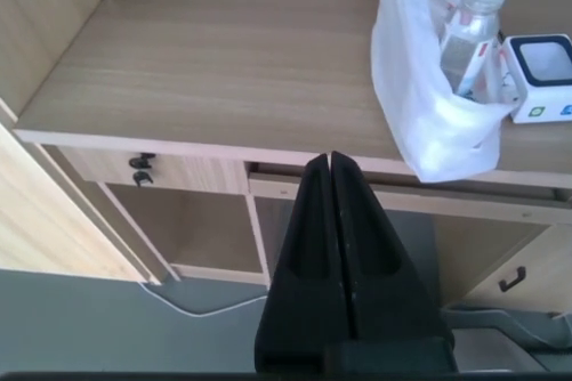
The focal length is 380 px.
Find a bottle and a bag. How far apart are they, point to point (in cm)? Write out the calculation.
Bottle: at (470, 29), depth ≈ 40.5 cm
Bag: at (443, 124), depth ≈ 40.6 cm
Offset across the image ≈ 10.9 cm
Depth offset = 40.6 - 40.5 = 0.1 cm
Distance = √(offset across the image² + depth offset²) = √(10.9² + 0.1²) = 10.9 cm
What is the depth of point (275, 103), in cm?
55.6
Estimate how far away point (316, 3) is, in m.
0.706
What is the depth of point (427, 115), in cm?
41.1
